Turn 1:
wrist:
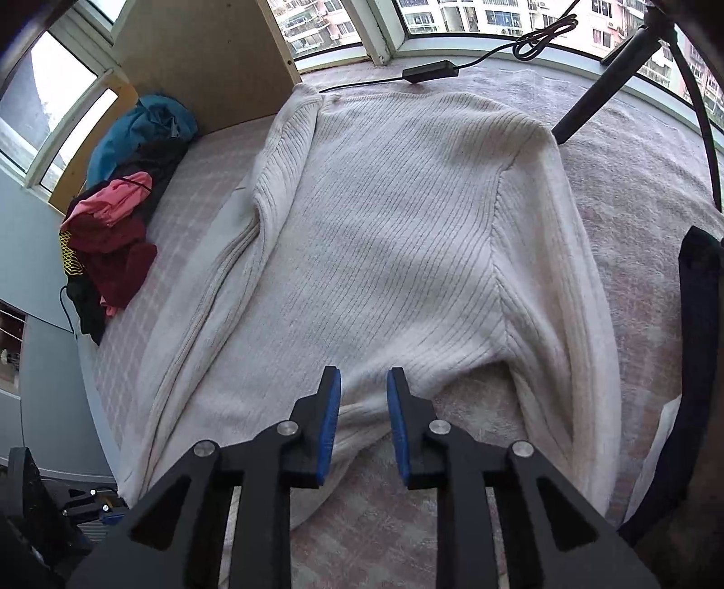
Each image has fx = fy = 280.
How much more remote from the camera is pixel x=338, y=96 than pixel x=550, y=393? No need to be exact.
Depth difference is 164 millimetres.

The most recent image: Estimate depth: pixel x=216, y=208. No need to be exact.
The camera is 286 millimetres from pixel x=216, y=208.

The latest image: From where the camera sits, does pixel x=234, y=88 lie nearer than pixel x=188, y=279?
no

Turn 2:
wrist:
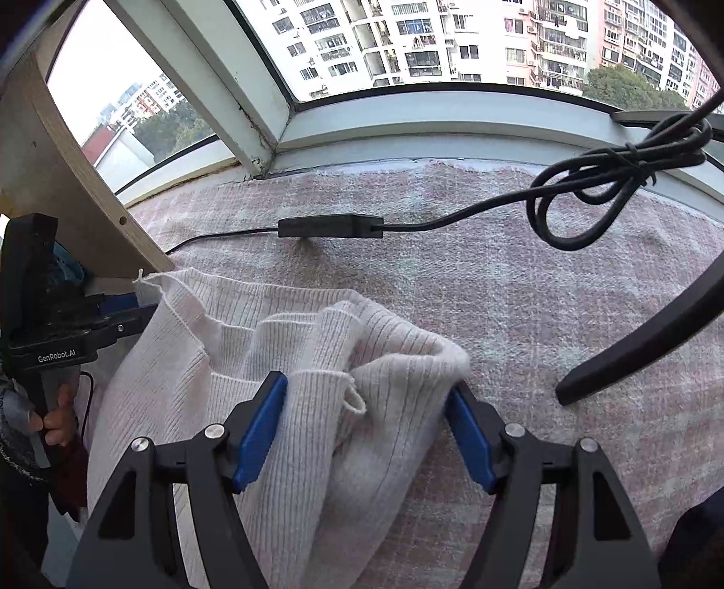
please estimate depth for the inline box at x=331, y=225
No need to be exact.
I'd say 139 millimetres.

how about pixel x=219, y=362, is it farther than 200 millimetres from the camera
no

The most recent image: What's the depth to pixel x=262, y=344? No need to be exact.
It's roughly 139 millimetres from the lens.

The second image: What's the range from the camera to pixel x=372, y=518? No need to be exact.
Pixel x=372, y=518 sits about 94 millimetres away.

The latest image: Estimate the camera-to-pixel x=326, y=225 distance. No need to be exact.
About 140 millimetres.

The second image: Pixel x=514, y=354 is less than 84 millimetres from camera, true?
no

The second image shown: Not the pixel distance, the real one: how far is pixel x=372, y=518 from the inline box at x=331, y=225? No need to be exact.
Just about 142 millimetres.

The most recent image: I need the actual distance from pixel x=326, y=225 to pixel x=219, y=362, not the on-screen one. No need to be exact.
It's about 103 millimetres.

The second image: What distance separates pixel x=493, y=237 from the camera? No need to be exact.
Its depth is about 137 millimetres.

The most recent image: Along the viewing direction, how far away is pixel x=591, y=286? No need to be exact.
It's roughly 110 millimetres from the lens.

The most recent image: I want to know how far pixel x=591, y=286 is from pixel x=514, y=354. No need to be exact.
Close to 60 millimetres.

